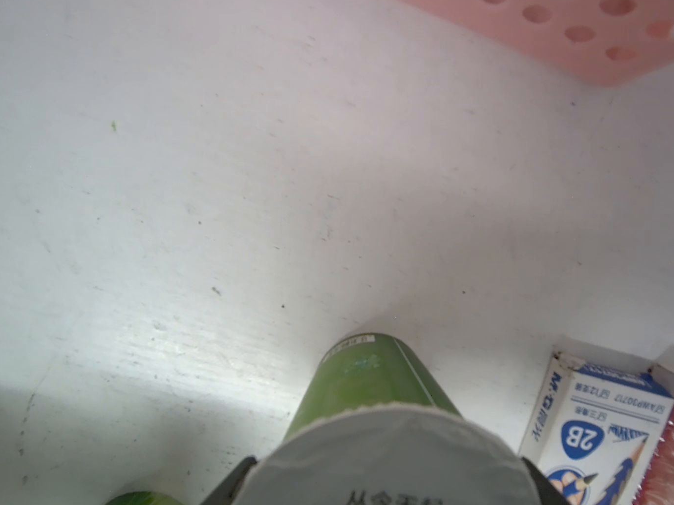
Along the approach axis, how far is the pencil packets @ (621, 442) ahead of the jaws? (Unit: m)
0.035 metres
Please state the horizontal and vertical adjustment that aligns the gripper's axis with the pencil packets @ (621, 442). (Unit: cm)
right: 10.2 centimetres; down: 2.8 centimetres
